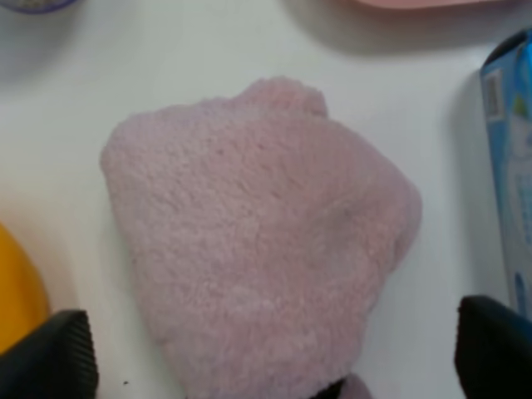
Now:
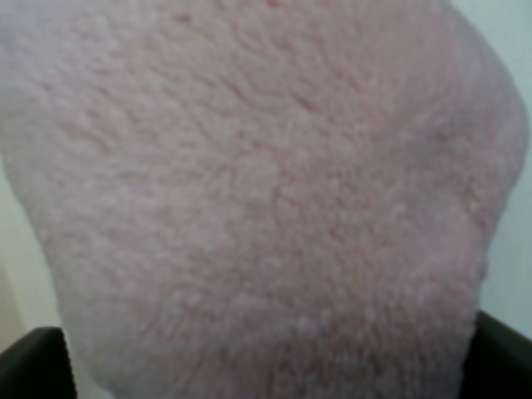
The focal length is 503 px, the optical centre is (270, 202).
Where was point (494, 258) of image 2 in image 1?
[401, 292]
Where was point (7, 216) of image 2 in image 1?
[74, 251]
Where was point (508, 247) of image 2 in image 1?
[410, 284]
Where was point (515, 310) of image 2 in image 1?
[416, 328]
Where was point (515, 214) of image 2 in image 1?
[414, 263]
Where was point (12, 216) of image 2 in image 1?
[77, 251]
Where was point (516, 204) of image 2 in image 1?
[415, 256]
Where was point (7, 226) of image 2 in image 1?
[73, 258]
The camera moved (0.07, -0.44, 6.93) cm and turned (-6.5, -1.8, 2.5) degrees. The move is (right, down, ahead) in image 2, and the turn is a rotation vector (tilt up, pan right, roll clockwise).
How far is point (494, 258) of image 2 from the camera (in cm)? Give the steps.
Same point in image 1: (401, 292)
Lens distortion: small
With the camera's turn undone = (401, 292) rotated by (6.5, 1.8, -2.5) degrees = (419, 228)
Disparity in x = 419 - 494 = -75 px
Pixels from centre = 419 - 270 = 149 px
Depth = (focal length * move right - pixels from centre * move ahead) / disparity = (503 * 0.07 - 149 * 6.93) / (-75) = (35.21 - 1032.57) / (-75) = -997.36 / (-75) = 13.3 cm
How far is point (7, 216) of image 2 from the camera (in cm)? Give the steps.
Same point in image 1: (74, 251)
Lens distortion: small
With the camera's turn undone = (74, 251) rotated by (6.5, 1.8, -2.5) degrees = (94, 202)
Disparity in x = 94 - 7 = 87 px
Pixels from centre = 94 - 270 = -176 px
Depth = (focal length * move right - pixels from centre * move ahead) / disparity = (503 * 0.07 - (-176) * 6.93) / 87 = (35.21 - (-1219.68)) / 87 = 1254.89 / 87 = 14.4 cm
